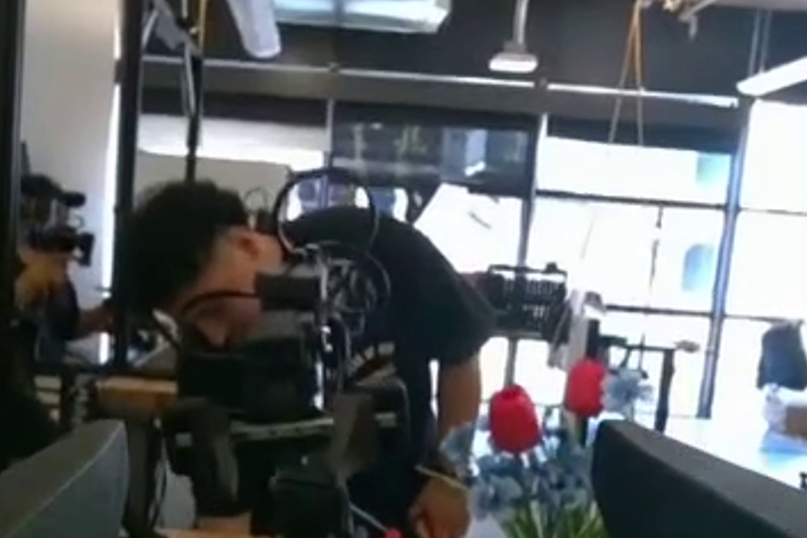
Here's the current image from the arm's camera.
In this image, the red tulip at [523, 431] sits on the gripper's right.
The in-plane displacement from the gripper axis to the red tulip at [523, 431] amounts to 0.14 m right and 0.19 m down.
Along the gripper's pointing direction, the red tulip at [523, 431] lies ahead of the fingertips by 0.37 m.
